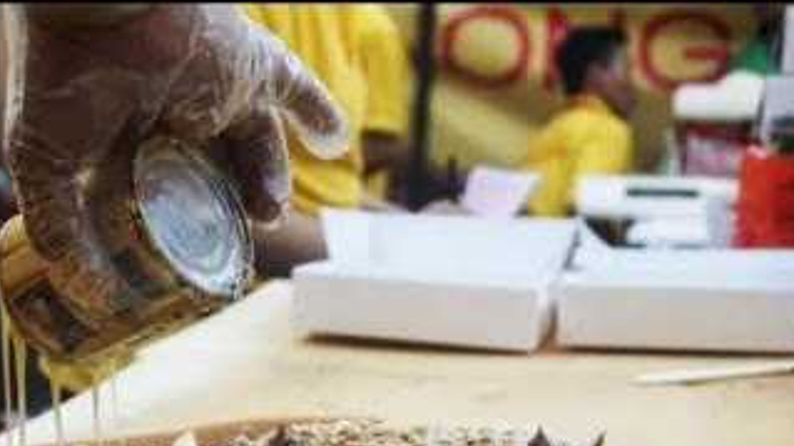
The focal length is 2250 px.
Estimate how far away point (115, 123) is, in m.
0.86
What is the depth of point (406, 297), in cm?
140.6
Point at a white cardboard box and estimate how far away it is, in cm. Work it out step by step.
Pixel: (434, 280)
Edges: (294, 282), (558, 275)
Size in the image = √((558 − 294)² + (282 − 275)²) = 264 px
True size ≈ 16.7 cm
Depth = focal length × true size / size in the image = 2250 × 16.7 / 264 = 142.3 cm
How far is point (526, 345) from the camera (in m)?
1.39
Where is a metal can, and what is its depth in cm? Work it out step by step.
Pixel: (145, 255)
Edges: (16, 327), (235, 193)
Size in the image = √((235 − 16)² + (327 − 193)²) = 257 px
True size ≈ 10.2 cm
Depth = focal length × true size / size in the image = 2250 × 10.2 / 257 = 89.3 cm
